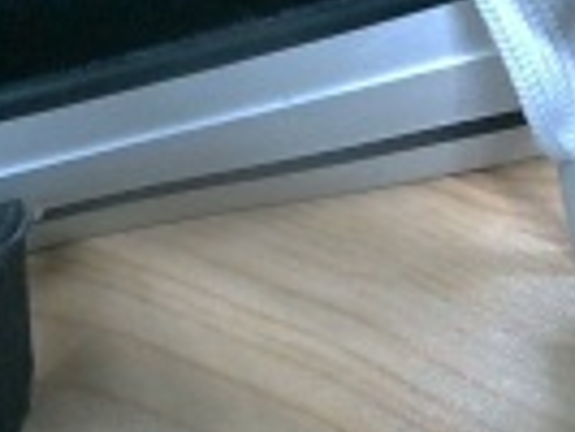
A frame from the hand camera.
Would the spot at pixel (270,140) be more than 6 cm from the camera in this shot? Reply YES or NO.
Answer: YES
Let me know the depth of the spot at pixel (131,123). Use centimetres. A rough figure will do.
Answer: 10 cm
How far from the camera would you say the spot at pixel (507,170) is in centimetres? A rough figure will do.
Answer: 12 cm
